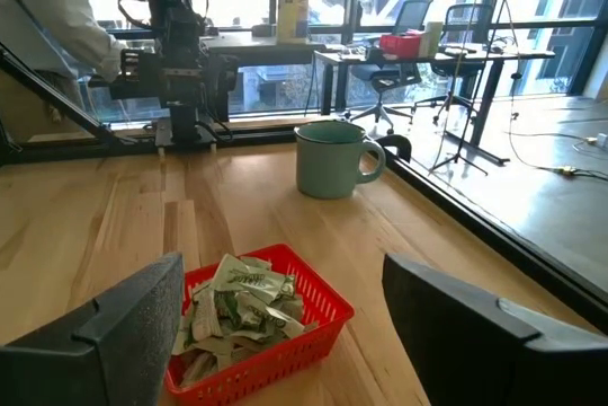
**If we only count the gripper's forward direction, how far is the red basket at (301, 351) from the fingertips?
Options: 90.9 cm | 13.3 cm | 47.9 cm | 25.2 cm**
13.3 cm

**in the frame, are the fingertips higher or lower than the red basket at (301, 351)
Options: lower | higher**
higher

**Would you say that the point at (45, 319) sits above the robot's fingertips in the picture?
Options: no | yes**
no

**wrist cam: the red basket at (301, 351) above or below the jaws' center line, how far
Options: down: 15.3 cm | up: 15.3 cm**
down: 15.3 cm

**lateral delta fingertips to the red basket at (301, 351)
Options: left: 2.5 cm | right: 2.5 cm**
right: 2.5 cm

